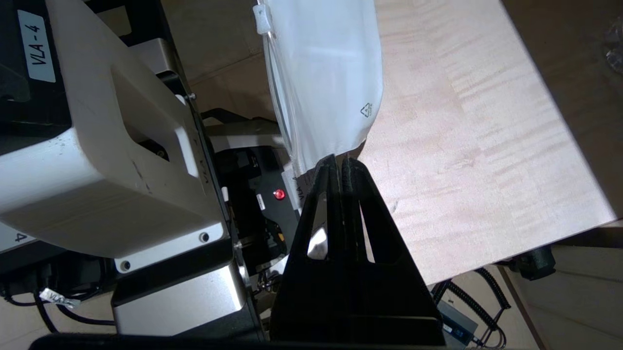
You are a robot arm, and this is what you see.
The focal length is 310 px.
> What's the distance to point (530,31) from the camera position?
a: 95.4 centimeters b: 28.7 centimeters c: 15.8 centimeters d: 52.4 centimeters
b
> Give me the range from the camera to point (447,226).
a: 25.9 centimeters b: 17.7 centimeters
a
> how far away is point (40,236) from the camera in this shot
a: 9.9 centimeters b: 41.7 centimeters c: 4.9 centimeters d: 20.4 centimeters
d
> whats closer to the camera point (206,173) or point (205,28)
a: point (205,28) b: point (206,173)
b
